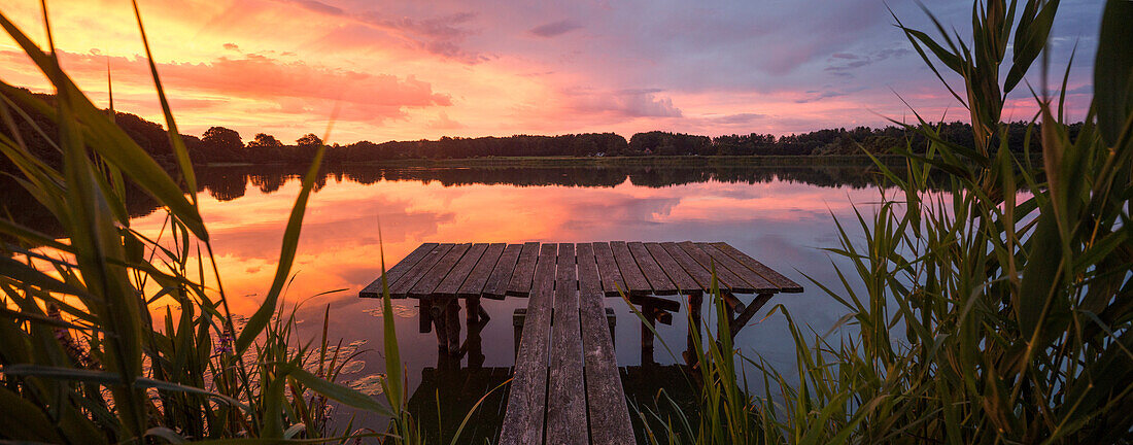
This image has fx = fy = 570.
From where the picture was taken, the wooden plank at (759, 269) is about 458 cm away.
